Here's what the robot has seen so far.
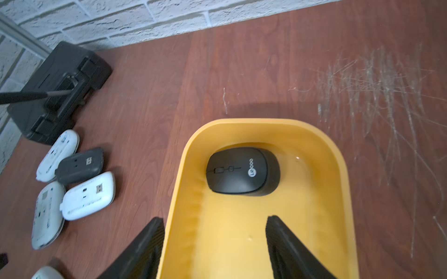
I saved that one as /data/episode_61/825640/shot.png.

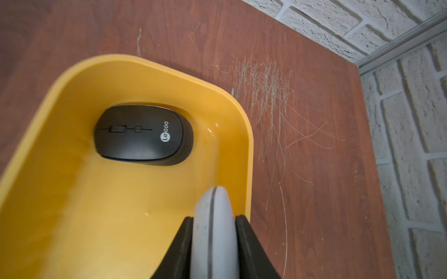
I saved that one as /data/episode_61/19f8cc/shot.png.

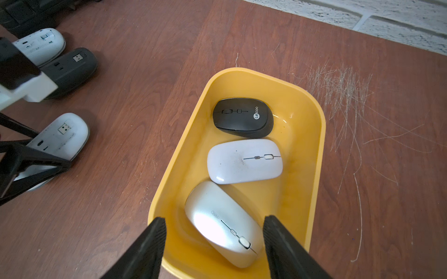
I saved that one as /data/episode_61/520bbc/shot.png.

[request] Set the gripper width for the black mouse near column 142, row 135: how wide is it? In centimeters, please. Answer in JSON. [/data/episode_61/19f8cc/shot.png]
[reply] {"result_cm": 5.5}
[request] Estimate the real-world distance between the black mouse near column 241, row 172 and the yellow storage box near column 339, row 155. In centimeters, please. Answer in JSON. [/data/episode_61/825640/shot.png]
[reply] {"result_cm": 9.8}
